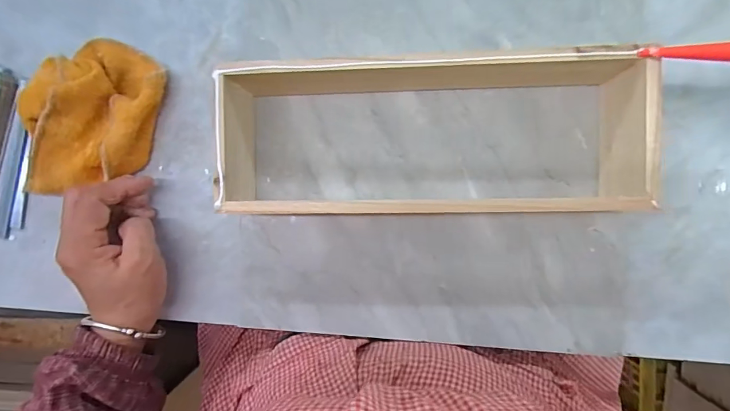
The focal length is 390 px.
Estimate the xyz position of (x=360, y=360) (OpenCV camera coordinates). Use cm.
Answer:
(-0.4, 11.3, 28.3)

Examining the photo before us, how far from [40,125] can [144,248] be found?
0.13 meters

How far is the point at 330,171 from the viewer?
1.018 ft

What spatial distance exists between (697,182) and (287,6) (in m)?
0.34

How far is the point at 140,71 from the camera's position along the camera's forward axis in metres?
0.33

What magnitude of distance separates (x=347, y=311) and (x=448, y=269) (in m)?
0.09

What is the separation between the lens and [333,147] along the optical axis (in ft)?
1.02

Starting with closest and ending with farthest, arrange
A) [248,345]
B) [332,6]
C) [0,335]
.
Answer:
[332,6] < [248,345] < [0,335]

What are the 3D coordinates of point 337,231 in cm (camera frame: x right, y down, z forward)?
(-2.2, 2.0, 31.1)

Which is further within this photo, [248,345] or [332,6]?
[248,345]

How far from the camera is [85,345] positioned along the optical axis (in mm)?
276

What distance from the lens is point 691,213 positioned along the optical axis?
29.5 centimetres

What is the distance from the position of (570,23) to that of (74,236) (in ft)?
1.31

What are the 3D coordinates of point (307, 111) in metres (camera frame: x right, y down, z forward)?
(-0.046, -0.075, 0.311)

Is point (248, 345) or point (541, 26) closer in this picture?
point (541, 26)

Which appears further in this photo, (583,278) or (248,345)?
(248,345)

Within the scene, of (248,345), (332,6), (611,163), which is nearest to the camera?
(611,163)

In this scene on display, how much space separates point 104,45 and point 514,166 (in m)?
0.35

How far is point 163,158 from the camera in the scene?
33.2 centimetres

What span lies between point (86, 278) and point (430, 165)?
0.26 m

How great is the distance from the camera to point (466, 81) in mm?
268

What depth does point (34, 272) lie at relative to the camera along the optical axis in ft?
1.20

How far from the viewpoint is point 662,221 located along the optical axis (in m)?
0.30
